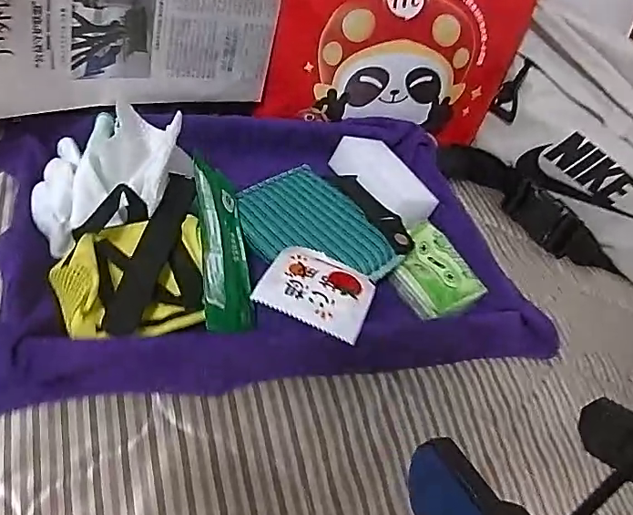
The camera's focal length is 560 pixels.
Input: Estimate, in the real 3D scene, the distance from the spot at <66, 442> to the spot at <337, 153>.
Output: Just about 0.301 meters.
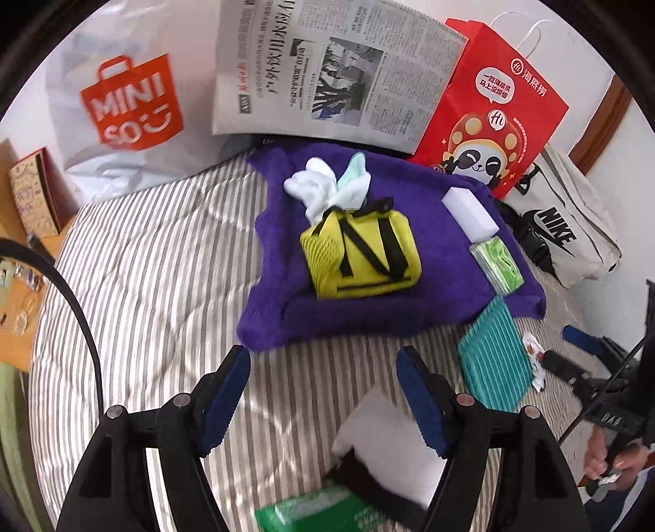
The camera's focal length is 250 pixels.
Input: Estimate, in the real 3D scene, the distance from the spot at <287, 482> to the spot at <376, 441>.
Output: Just about 0.070 meters.
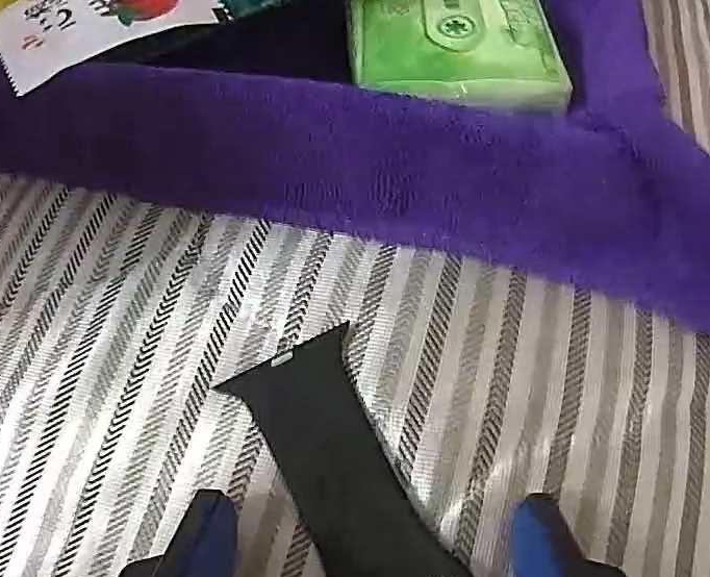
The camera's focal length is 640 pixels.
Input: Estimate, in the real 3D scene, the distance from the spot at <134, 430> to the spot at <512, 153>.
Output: Just about 0.100 meters.
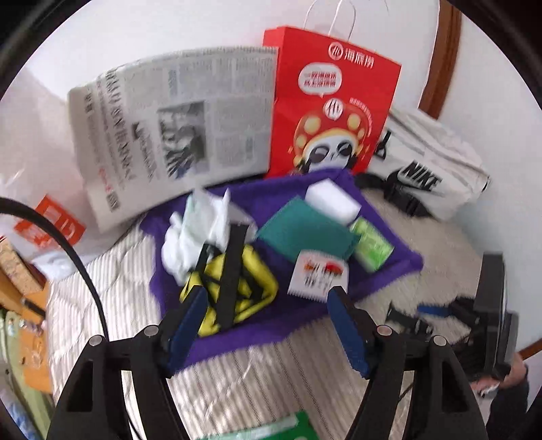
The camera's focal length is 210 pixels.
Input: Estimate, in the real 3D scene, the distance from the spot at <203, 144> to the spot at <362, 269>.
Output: Just about 0.278 meters.
